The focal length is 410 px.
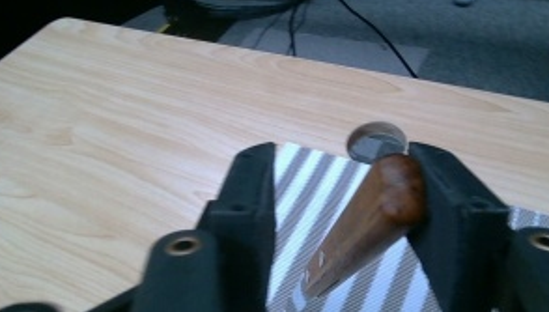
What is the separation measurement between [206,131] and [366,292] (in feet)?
0.70

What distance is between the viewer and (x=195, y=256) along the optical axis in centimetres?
6.7

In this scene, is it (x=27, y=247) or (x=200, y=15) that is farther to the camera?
(x=200, y=15)

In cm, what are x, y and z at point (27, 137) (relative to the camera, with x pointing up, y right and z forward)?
(2.1, -26.7, 46.2)

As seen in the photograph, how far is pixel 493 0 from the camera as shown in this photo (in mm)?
1425

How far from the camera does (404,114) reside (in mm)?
344

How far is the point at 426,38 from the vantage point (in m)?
1.39

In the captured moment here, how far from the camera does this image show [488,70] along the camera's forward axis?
1224 mm

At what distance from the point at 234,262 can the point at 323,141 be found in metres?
0.28

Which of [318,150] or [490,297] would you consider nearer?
[490,297]

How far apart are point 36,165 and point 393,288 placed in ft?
1.20

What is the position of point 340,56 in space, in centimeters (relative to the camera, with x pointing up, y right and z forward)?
(35.6, 24.1, 143.9)

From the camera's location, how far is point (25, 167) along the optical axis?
0.43 meters

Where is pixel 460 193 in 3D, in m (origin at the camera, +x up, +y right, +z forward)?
(-0.007, 0.035, 0.073)

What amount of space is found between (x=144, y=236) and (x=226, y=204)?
28.3cm

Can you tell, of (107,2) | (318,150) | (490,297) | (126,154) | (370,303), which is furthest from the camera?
(107,2)

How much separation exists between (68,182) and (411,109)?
325mm

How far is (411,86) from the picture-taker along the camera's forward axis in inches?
14.24

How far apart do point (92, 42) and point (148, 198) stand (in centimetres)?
31.1

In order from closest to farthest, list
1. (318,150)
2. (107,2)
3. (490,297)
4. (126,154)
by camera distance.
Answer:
(490,297) → (318,150) → (126,154) → (107,2)

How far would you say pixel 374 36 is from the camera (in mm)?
1466

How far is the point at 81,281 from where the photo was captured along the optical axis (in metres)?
0.33

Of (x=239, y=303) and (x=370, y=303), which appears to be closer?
(x=239, y=303)
